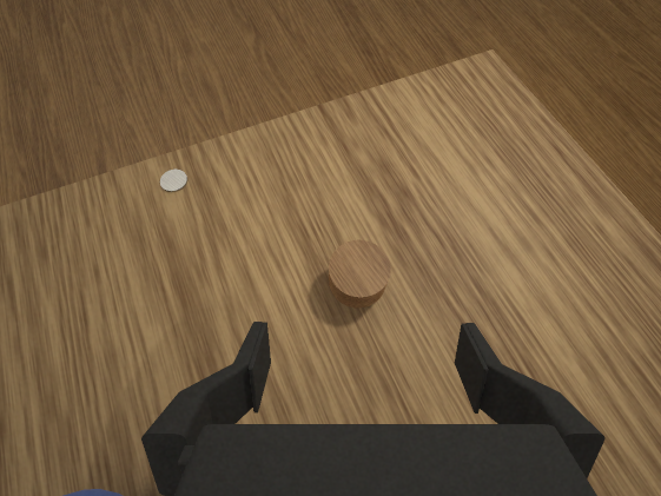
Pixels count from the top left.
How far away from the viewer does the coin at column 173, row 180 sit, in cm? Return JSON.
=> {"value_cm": 30.9}
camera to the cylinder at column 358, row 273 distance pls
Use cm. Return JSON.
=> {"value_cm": 24.7}
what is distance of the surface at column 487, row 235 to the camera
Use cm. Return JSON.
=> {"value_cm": 28.8}
